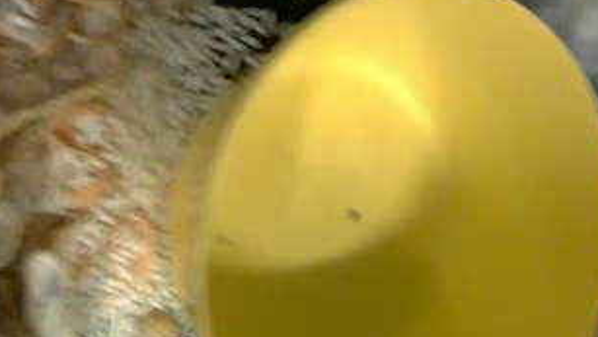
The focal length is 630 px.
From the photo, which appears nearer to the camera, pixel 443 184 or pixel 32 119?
pixel 32 119

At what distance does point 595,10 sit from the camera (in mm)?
214

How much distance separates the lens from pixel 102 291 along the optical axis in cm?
15.2

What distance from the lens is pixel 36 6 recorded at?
5.50 inches

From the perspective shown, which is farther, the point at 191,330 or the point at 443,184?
the point at 443,184

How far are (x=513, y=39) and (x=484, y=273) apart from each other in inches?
2.48

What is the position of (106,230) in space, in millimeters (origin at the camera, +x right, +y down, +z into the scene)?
(-48, 15, 151)

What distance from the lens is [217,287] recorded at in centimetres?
16.7

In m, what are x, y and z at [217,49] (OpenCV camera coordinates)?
(-0.022, -0.032, 0.168)

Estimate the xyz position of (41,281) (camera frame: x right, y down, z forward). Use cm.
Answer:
(-5.8, 2.5, 13.4)

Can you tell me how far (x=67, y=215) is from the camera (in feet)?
0.469

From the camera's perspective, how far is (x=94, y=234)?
149mm

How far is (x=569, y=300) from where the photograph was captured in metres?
0.167

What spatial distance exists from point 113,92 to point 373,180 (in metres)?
0.081

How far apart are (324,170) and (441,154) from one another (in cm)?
3.5

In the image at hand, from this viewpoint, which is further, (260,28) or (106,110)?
(260,28)

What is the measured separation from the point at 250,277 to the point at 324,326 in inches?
1.06

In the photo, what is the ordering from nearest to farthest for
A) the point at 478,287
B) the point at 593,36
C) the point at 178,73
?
1. the point at 178,73
2. the point at 478,287
3. the point at 593,36

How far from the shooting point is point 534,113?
0.174 metres

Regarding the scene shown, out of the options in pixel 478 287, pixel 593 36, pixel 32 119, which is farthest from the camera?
pixel 593 36

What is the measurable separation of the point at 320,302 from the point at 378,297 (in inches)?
0.69

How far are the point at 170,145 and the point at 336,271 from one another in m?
0.062

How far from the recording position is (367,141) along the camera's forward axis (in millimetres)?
188
